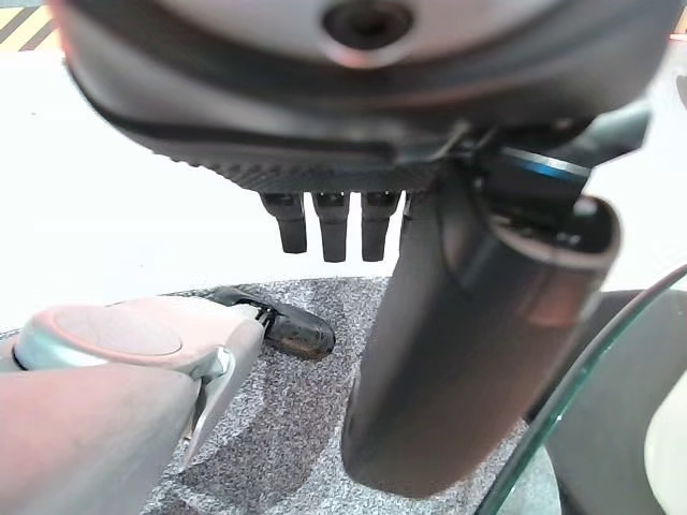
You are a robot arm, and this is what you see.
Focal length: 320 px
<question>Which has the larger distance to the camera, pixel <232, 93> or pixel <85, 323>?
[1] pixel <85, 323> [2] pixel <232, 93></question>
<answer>[1]</answer>
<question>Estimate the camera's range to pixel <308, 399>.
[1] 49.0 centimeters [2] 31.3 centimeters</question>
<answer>[1]</answer>
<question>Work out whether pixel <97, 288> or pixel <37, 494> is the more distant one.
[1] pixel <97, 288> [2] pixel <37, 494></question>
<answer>[1]</answer>
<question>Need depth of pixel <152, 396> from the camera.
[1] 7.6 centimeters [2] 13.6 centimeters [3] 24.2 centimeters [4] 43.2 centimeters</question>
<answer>[2]</answer>
